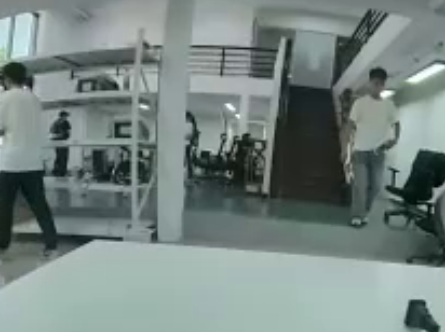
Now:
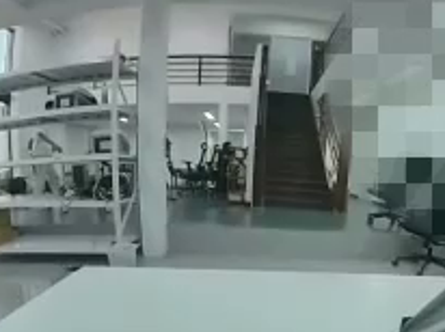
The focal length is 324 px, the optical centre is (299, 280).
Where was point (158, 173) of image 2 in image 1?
[177, 161]
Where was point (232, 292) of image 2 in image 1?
[242, 271]
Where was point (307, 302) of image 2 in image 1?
[317, 286]
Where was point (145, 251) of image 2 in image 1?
[160, 236]
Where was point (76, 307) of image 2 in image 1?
[86, 278]
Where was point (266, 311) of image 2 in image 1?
[275, 291]
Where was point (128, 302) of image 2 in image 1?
[138, 276]
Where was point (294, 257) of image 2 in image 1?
[309, 251]
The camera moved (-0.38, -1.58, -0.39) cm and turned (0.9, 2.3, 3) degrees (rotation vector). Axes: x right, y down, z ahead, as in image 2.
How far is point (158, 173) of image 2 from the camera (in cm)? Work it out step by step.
In image 1: (177, 161)
Lens distortion: too large to triangulate
Depth by eye ≈ 290.9 cm
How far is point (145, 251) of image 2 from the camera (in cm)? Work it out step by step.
In image 1: (160, 236)
Lens distortion: too large to triangulate
Depth by eye ≈ 309.1 cm
